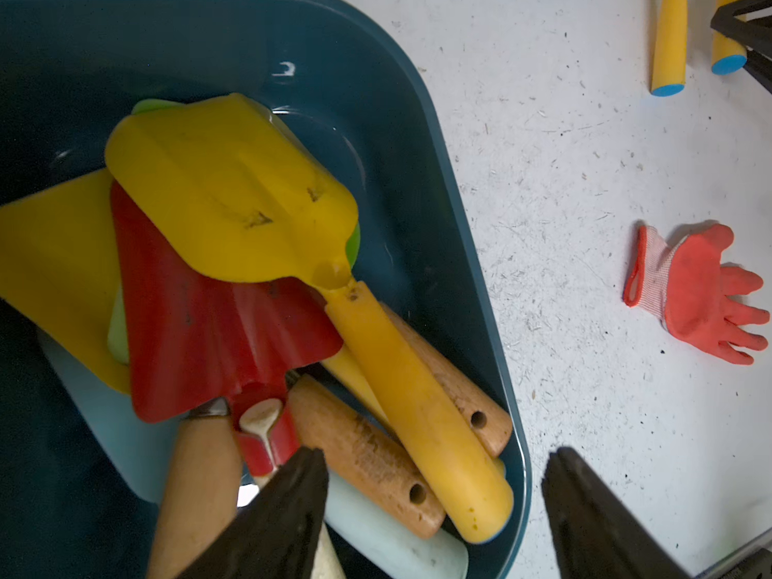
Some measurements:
Fingertips to the dark teal storage box at x=56, y=50: how far?
1. 11.7 inches 2. 6.4 inches
Answer: 2. 6.4 inches
Gripper aimed at the yellow shovel at x=257, y=216, within 1.7 inches?
1. Yes 2. No
Answer: 2. No
With 5.3 inches more along my pointing direction, would I still be short of the yellow shovel at x=257, y=216?
1. Yes 2. No
Answer: 2. No
Left or right of the gripper: the red glove at x=681, y=285?
1. right 2. left
Answer: 1. right
Along the tool's pointing axis, how far past the tip is the red glove at x=681, y=285?
1. 18.7 inches 2. 39.7 inches 3. 8.8 inches
Answer: 3. 8.8 inches
